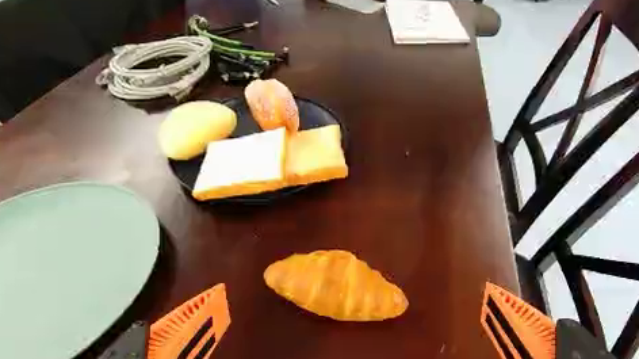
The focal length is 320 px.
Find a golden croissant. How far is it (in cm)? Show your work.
Position in the image: (335, 286)
Edge pixels: (268, 285), (398, 285)
Span in the image = 398 - 268 = 130 px
Actual span: about 12.6 cm
Distance = focal length * actual span / span in the image = 320 * 12.6 / 130 = 31.0 cm
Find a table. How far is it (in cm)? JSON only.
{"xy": [428, 201], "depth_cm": 41.6}
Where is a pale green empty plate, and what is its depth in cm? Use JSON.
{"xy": [31, 289], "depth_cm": 31.0}
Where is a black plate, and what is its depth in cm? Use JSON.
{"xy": [256, 195], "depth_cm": 40.4}
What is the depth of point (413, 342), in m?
0.299
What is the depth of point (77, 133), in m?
0.486
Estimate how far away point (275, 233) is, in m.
0.376
